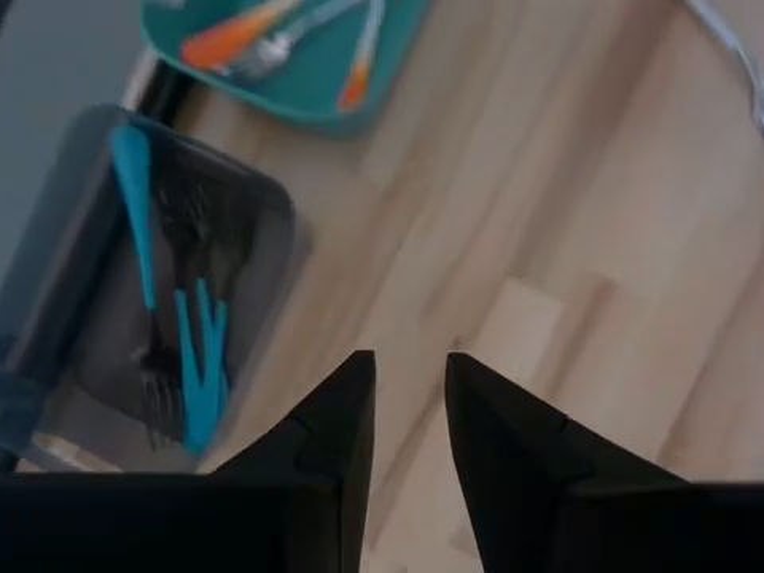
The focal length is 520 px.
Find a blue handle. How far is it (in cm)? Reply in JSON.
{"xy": [131, 144], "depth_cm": 29.9}
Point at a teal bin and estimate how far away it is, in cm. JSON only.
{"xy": [293, 94], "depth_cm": 34.6}
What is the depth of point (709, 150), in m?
0.33
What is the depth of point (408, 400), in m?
0.34
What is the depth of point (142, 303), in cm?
35.2
